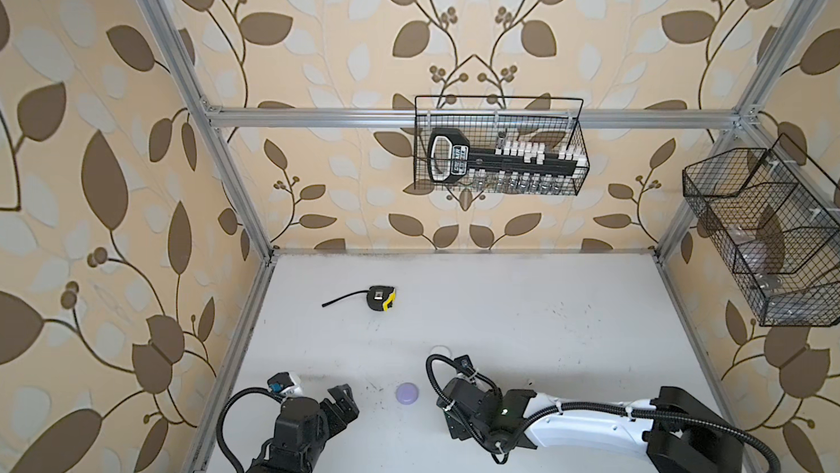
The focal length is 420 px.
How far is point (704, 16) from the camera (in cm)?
79.0
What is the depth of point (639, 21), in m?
0.799
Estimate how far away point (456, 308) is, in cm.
109.3
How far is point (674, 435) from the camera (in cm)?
50.7
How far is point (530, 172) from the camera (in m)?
0.868
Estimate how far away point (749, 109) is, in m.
0.896
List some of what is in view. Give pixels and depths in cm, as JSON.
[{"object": "black yellow tape measure", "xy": [378, 298], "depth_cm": 108.0}]
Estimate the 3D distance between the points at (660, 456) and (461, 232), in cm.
86.9
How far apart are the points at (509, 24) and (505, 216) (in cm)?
46.9
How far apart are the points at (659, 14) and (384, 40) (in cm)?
52.9
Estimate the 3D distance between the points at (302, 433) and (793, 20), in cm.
113.0
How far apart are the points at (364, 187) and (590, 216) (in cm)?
62.7
